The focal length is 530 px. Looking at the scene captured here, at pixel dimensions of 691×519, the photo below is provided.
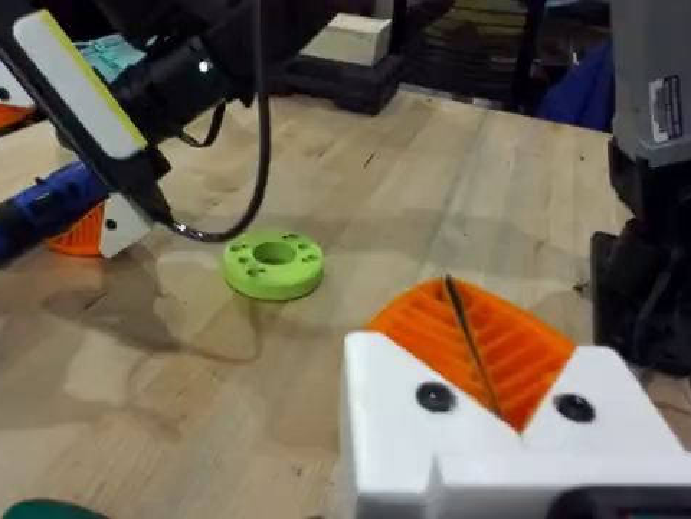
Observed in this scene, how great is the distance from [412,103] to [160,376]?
694mm

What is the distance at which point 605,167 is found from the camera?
741 mm

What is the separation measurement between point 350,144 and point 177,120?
374 millimetres

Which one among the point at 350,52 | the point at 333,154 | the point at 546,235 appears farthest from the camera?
the point at 350,52

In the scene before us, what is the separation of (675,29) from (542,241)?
242mm

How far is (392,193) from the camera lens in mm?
622

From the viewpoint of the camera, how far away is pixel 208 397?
1.132 ft

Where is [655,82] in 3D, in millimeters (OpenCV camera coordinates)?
(215, -122, 378)

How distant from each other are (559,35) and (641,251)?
5.181 feet

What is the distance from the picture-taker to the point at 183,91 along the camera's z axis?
372 millimetres

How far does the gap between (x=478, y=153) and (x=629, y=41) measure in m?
0.37

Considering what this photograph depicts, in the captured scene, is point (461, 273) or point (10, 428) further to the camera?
point (461, 273)

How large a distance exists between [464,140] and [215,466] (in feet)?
2.02

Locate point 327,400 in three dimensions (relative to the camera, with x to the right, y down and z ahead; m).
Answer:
(-0.012, 0.095, 0.355)

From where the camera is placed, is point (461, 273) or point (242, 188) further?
point (242, 188)

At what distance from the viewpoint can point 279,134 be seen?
0.74 metres

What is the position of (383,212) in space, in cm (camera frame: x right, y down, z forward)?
(4.1, -5.1, 58.0)

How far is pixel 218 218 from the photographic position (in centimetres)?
53.5

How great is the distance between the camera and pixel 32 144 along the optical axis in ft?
2.04

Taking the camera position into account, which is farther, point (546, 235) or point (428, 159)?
point (428, 159)

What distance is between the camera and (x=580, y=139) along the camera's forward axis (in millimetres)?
825

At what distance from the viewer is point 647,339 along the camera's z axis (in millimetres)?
423

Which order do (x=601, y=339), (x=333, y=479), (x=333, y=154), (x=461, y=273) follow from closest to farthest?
(x=333, y=479) → (x=601, y=339) → (x=461, y=273) → (x=333, y=154)
